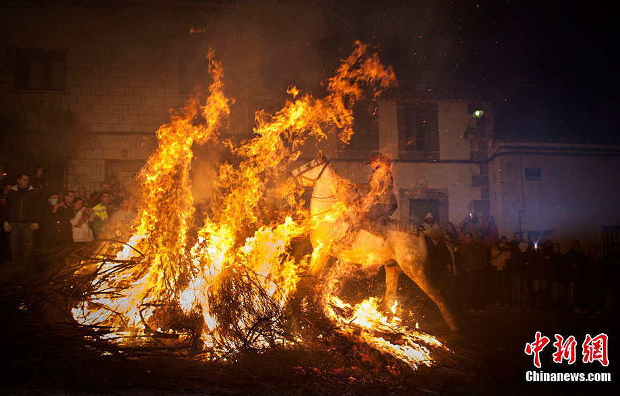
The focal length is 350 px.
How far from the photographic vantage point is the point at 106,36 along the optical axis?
12.6m

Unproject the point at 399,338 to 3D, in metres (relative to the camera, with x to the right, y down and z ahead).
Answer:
(1.24, 1.94, 4.81)

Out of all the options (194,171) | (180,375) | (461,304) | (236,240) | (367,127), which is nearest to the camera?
(180,375)

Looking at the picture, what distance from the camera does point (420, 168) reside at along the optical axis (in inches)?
607

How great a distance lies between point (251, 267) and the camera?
509 cm

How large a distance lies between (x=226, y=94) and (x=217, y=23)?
8.60 ft

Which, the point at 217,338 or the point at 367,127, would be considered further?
the point at 367,127

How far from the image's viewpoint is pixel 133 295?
4.76 m

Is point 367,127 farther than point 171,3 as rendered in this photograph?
Yes

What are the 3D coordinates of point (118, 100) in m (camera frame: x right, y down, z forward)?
(-6.90, -3.50, 12.64)

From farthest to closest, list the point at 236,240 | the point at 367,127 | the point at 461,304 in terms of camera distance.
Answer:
the point at 367,127 > the point at 461,304 > the point at 236,240

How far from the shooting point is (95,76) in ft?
41.0

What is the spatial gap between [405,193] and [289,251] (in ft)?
34.6

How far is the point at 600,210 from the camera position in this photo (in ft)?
50.8

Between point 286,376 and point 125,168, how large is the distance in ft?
36.3

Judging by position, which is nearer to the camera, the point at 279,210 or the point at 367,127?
the point at 279,210

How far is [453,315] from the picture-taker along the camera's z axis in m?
5.76

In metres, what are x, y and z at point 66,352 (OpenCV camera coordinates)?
(-2.71, 1.71, 3.89)

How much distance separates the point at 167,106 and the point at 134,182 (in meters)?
3.03

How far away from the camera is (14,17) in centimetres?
1220

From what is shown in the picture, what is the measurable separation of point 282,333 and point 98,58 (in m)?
12.8

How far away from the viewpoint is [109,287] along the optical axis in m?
4.52

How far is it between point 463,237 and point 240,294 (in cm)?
685
